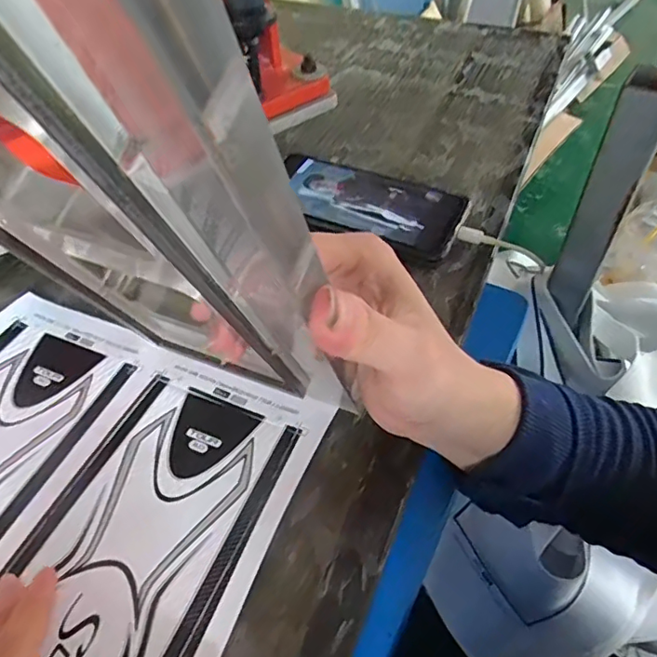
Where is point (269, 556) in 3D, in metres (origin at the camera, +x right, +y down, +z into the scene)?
(-0.029, 0.110, 0.260)

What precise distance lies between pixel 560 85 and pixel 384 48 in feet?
7.290

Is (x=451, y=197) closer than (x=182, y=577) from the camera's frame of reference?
No

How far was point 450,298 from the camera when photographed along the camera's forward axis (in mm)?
367

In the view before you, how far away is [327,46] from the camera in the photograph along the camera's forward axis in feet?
2.060

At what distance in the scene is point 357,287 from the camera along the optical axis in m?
0.225

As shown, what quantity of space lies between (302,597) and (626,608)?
33.0 centimetres

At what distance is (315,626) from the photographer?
240 mm

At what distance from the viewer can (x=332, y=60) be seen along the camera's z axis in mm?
608

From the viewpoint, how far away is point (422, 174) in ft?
1.528

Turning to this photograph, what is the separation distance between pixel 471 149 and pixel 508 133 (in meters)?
0.045

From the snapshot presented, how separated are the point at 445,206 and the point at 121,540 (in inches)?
12.33

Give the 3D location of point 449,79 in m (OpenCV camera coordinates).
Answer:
(0.129, -0.265, 0.572)

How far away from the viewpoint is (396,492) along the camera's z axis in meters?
0.281

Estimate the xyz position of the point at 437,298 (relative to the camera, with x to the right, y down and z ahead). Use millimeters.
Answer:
(74, -21, 366)

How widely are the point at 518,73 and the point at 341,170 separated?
258mm

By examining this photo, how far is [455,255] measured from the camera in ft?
1.289

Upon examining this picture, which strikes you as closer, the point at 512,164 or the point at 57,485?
the point at 57,485

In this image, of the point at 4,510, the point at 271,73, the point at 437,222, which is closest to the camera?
the point at 4,510

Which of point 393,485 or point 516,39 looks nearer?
point 393,485

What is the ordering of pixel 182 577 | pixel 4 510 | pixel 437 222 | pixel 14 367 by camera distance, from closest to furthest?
1. pixel 182 577
2. pixel 4 510
3. pixel 14 367
4. pixel 437 222

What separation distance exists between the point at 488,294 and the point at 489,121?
0.660ft

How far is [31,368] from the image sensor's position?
338mm
